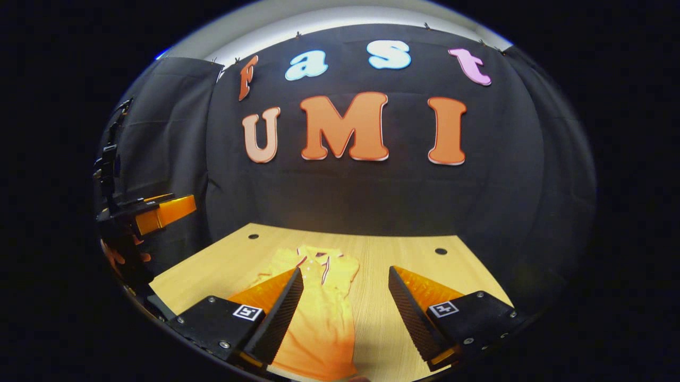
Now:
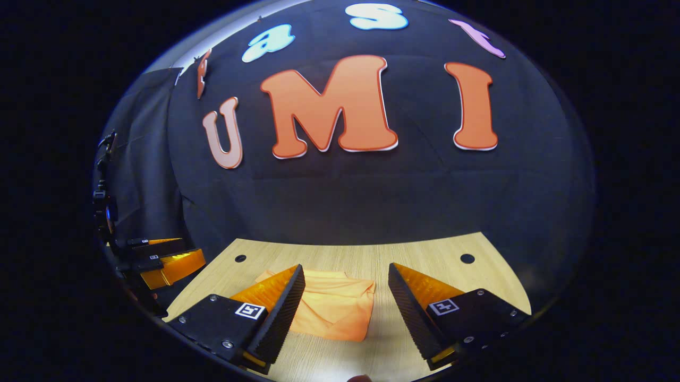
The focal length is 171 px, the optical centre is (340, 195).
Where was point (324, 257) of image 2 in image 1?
[325, 243]
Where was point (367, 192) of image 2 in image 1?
[364, 189]
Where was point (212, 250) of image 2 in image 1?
[225, 230]
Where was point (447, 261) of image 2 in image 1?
[423, 252]
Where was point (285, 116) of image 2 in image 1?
[315, 130]
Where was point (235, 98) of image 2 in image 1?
[278, 109]
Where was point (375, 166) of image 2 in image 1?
[371, 171]
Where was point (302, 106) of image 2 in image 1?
[328, 124]
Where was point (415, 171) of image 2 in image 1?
[399, 177]
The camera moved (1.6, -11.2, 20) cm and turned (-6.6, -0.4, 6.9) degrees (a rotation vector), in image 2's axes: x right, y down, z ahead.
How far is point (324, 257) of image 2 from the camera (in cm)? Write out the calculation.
Same point in image 1: (325, 243)
Lens distortion: too large to triangulate
Estimated depth ≈ 56.4 cm
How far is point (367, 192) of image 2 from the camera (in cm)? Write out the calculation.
Same point in image 1: (364, 189)
Lens distortion: small
Corrected for the turn = (364, 189) rotated by (6.6, 0.4, -6.9) degrees = (363, 166)
Parallax in y = 166 - 192 = -26 px
Pixels from centre = 166 - 195 = -29 px
Depth = (focal length * move down - pixels from centre * move ahead) / parallax = (171 * (-11.2) - (-29) * 20) / (-26) = (-1915.2 - (-580)) / (-26) = -1335.2 / (-26) = 51.4 cm
